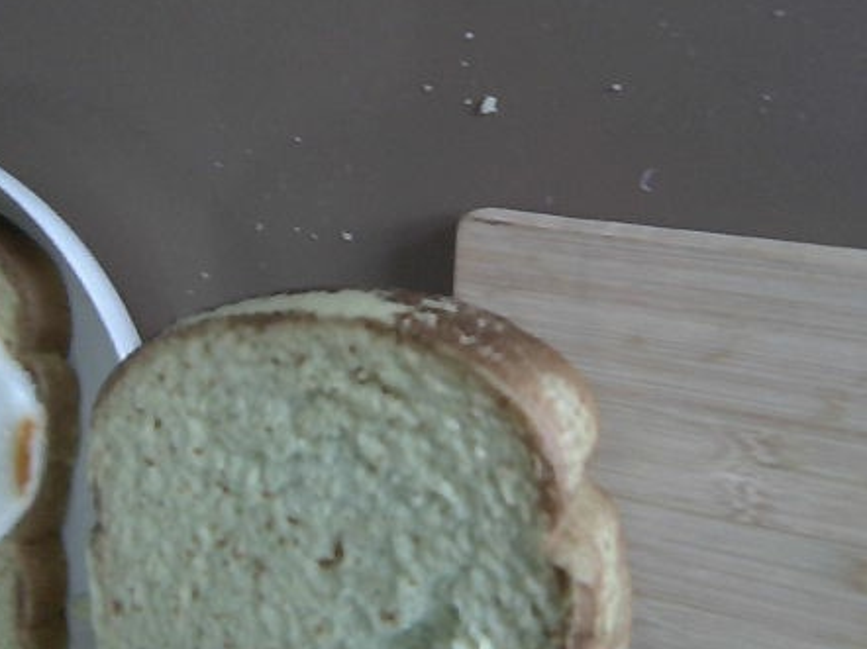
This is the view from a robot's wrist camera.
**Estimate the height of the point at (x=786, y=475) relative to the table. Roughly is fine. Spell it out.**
Two centimetres.

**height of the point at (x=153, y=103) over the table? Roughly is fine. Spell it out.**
Zero centimetres.

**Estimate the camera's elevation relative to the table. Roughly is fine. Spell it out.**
Twenty-two centimetres.

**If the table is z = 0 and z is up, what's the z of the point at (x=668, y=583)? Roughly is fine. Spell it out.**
Two centimetres.

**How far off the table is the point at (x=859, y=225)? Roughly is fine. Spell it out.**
Zero centimetres.

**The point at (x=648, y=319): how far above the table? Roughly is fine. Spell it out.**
Two centimetres.

